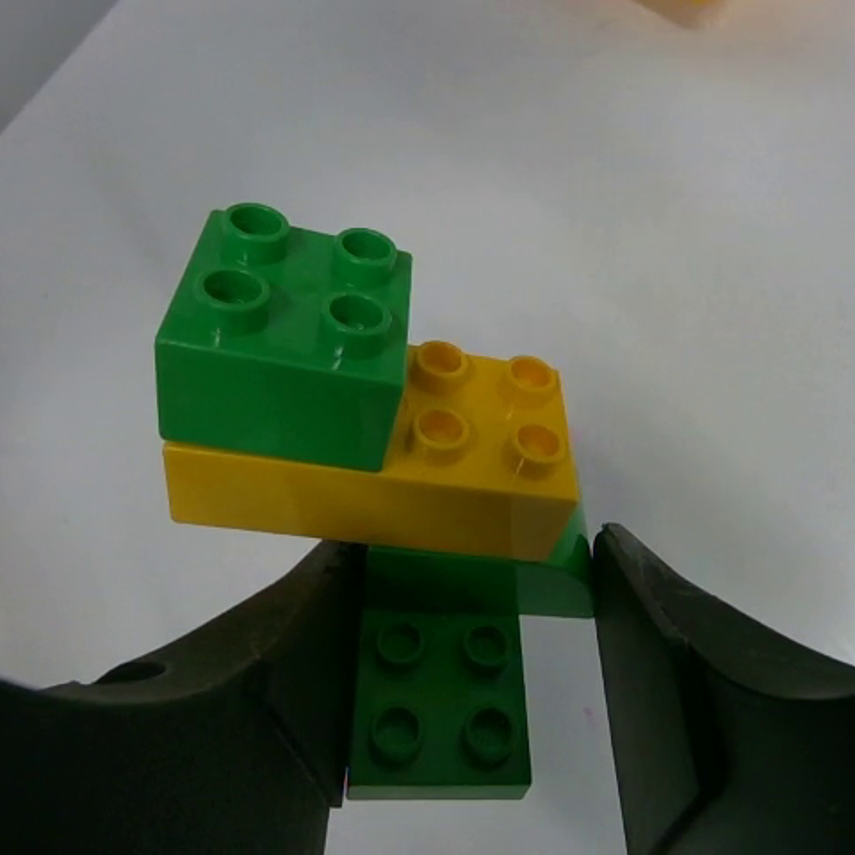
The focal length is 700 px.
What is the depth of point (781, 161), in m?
0.287
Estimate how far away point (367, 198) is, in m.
0.366
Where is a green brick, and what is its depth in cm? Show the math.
Position in the image: (440, 693)
Opposite edges: (439, 615), (439, 798)
Size in the image = 798 - 615 = 183 px
Real size ≈ 3.2 cm
Depth = focal length * real size / size in the image = 700 * 3.2 / 183 = 12.2 cm
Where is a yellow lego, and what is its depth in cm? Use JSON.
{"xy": [476, 480], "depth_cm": 11.2}
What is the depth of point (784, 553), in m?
0.249
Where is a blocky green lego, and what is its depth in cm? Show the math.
Position in the image: (282, 333)
Opposite edges: (167, 314), (404, 354)
Size in the image = sqrt((404 - 167)^2 + (354 - 314)^2) = 240 px
Real size ≈ 3.1 cm
Depth = focal length * real size / size in the image = 700 * 3.1 / 240 = 9.0 cm
